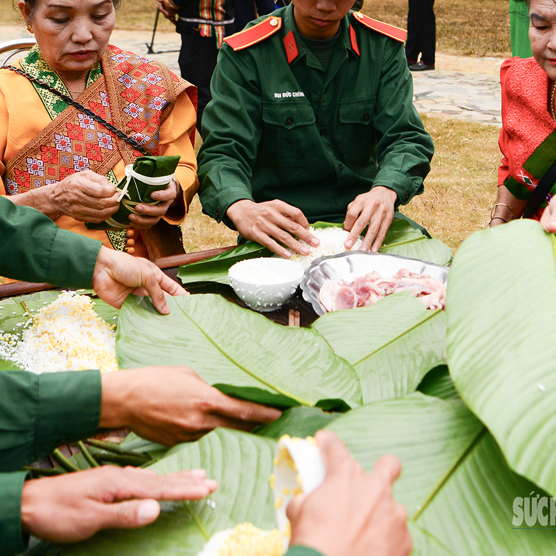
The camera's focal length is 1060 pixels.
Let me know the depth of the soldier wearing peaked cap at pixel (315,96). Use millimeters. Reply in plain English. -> The depth of the soldier wearing peaked cap at pixel (315,96) is 2491 mm.
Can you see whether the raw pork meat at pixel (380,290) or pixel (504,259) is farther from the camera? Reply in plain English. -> In this photo, of the raw pork meat at pixel (380,290) and pixel (504,259), the more distant one is the raw pork meat at pixel (380,290).
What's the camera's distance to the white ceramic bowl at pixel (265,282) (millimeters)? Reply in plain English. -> Along the camera's viewing axis, the white ceramic bowl at pixel (265,282) is 1764 mm out.
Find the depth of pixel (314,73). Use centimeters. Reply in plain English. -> Measured from the camera, pixel (314,73) is 247.8 cm away.
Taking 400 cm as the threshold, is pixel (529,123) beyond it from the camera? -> No
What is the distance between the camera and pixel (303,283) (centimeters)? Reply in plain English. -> The range from the camera to pixel (303,283) is 182.0 cm.
